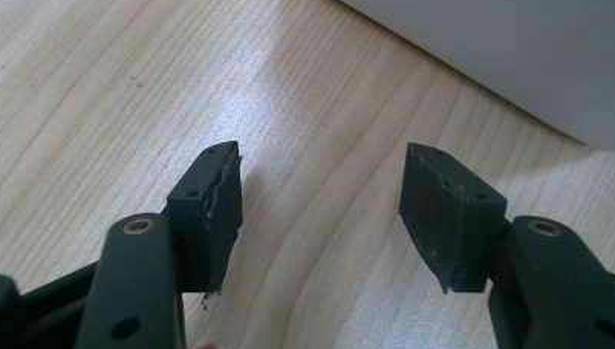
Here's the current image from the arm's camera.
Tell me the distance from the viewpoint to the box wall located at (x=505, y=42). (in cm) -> Roughly 10.3 cm.
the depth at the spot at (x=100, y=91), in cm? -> Around 12.1 cm.
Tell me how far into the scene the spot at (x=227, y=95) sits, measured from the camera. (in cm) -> About 12.5 cm from the camera.
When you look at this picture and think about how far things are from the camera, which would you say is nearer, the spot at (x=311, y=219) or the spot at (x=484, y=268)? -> the spot at (x=484, y=268)
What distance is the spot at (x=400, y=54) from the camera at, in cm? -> I'd estimate 13.4 cm.
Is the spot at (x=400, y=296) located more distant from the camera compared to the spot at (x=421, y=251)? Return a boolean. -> True
